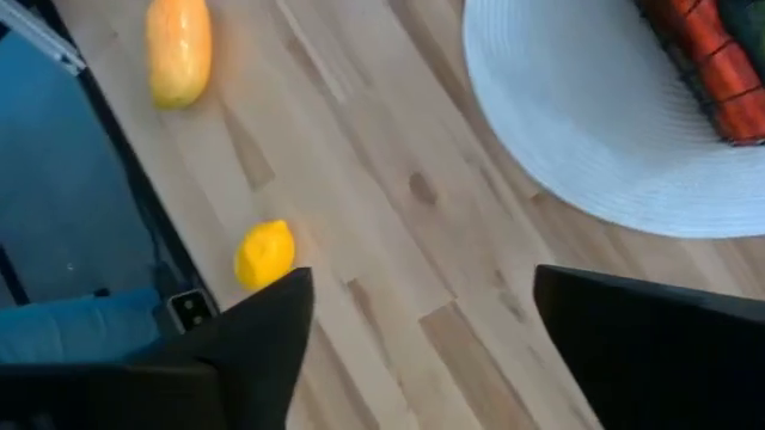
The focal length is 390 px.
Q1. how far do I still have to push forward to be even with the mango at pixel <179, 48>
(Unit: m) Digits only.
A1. 0.299

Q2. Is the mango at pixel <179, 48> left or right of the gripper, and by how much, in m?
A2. left: 0.210

